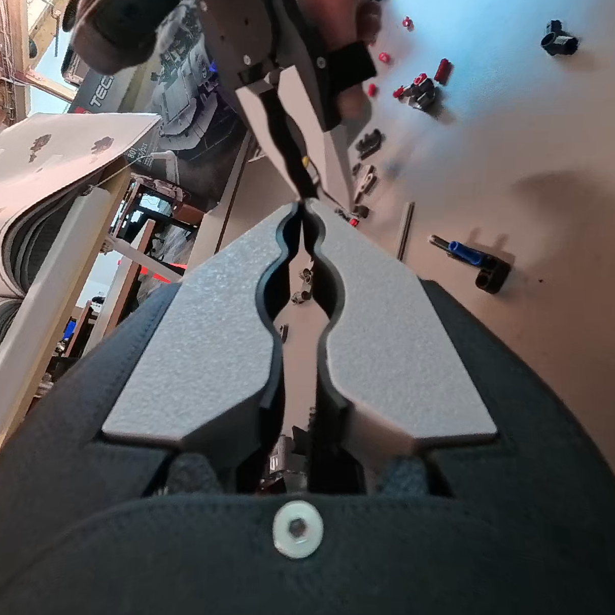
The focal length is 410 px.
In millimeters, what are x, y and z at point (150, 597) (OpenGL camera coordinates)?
(-17, -30, -49)

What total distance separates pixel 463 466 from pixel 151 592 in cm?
4.3

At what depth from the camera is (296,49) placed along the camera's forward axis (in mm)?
200

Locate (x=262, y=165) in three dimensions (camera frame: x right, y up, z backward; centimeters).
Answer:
(-6.3, 20.2, -54.4)

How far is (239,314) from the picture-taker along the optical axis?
87 mm

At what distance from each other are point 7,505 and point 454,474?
2.43 inches

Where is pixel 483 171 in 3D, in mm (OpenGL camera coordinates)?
(91, 72, -204)

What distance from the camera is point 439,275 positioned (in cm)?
21.1

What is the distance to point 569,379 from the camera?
5.80 inches

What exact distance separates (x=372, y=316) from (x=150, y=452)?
47 millimetres

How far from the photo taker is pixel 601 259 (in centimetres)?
14.7

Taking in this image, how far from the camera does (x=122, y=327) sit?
8.4 centimetres

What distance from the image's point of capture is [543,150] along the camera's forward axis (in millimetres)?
178

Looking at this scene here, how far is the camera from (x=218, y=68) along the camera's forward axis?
0.252 m

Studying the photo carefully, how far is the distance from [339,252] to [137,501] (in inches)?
2.70

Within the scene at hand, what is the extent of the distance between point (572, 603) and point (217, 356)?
0.058m

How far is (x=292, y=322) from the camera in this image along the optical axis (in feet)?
1.079
